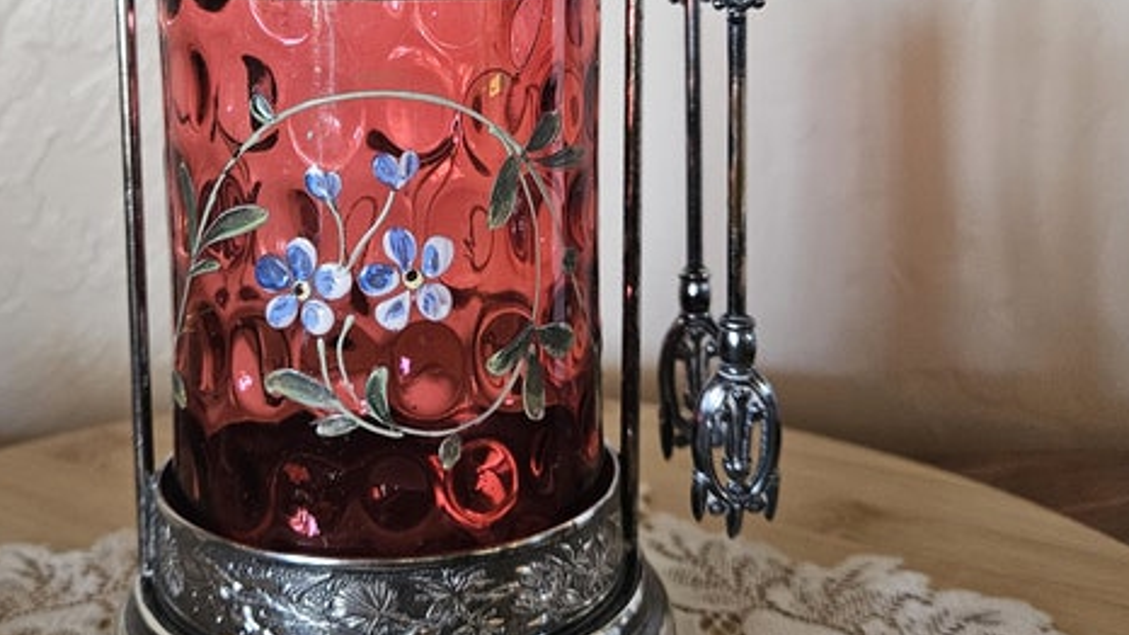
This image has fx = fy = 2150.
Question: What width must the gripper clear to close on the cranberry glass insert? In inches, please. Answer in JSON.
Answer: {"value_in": 3.1}

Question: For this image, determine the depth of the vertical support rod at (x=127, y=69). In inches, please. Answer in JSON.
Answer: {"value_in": 16.7}

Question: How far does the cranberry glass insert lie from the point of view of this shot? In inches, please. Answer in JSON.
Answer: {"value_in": 15.8}

